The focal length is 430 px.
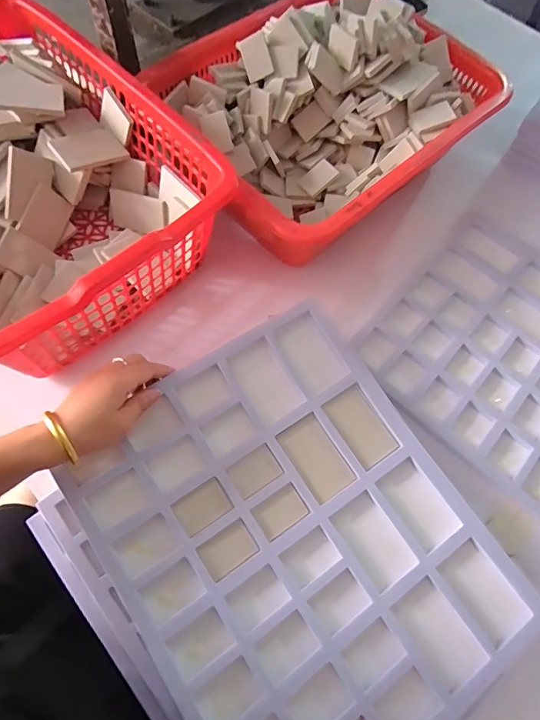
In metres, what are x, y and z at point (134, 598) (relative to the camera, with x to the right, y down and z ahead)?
(-0.132, 0.231, 0.418)

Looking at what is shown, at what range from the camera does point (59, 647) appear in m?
0.417

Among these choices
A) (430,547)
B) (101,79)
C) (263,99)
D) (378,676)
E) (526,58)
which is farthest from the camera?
(526,58)

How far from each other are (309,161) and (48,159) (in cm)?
36.8

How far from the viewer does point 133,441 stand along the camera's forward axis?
0.454m

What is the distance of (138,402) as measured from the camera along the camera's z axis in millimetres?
442

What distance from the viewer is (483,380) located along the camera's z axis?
57.4 centimetres

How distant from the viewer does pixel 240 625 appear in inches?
16.42

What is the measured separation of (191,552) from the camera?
43.5cm

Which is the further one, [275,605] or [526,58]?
[526,58]

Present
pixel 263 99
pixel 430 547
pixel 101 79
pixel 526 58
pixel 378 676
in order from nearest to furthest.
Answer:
1. pixel 378 676
2. pixel 430 547
3. pixel 101 79
4. pixel 263 99
5. pixel 526 58

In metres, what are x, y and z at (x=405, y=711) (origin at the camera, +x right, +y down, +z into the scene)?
(0.125, 0.324, 0.400)

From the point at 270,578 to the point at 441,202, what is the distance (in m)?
0.617

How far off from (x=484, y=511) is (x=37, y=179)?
70.3 centimetres

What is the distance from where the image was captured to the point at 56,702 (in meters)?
0.384

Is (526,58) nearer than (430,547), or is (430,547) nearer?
(430,547)

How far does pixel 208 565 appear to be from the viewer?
434mm

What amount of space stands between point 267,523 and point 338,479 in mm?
91

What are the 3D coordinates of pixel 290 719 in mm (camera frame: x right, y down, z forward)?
(19, 329, 396)

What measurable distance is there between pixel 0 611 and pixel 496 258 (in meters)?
0.767

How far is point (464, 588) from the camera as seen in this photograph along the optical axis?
45.4cm

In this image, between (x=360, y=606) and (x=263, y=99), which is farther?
(x=263, y=99)

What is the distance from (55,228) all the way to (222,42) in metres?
0.361
